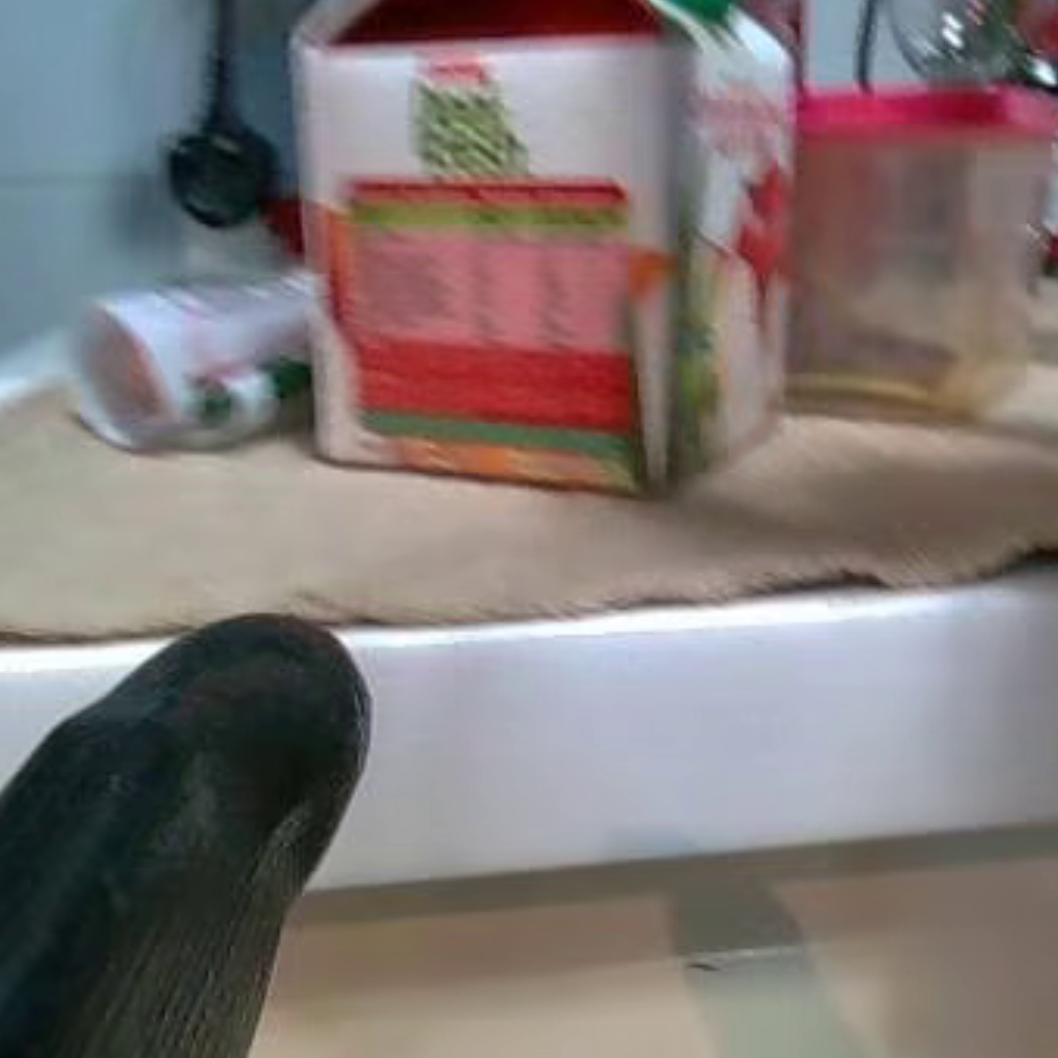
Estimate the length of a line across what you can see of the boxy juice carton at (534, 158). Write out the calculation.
True size ≈ 8.8 cm
Edge pixels: (303, 158), (788, 158)
Size in the image = 788 - 303 = 485 px
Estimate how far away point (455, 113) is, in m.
0.198
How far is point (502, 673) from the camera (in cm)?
16.1
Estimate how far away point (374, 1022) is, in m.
0.188
